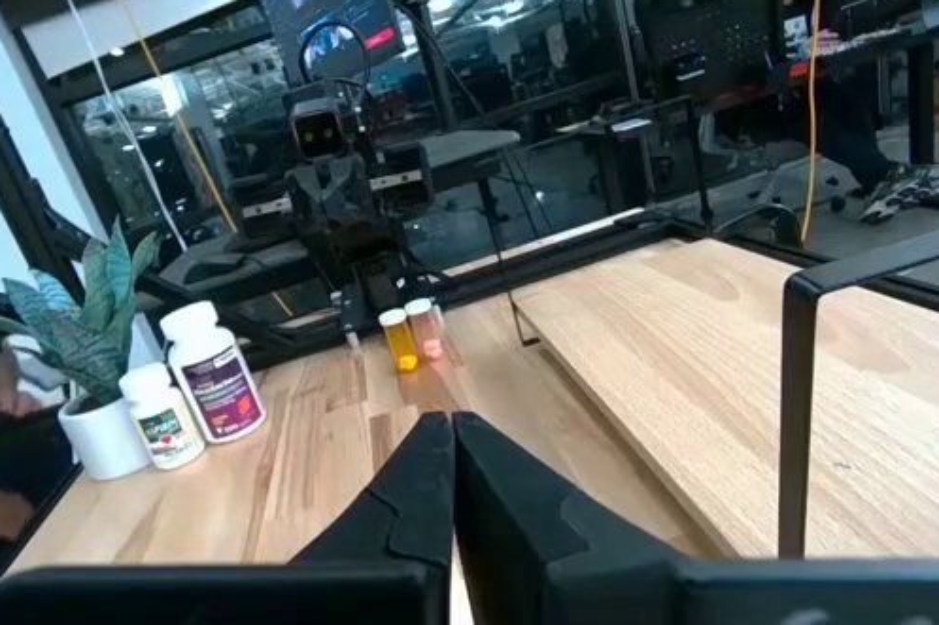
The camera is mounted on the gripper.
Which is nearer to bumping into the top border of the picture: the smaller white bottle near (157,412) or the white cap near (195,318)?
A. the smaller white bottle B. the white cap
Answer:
B
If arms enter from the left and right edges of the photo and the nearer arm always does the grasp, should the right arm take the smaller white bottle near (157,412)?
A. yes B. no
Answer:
B
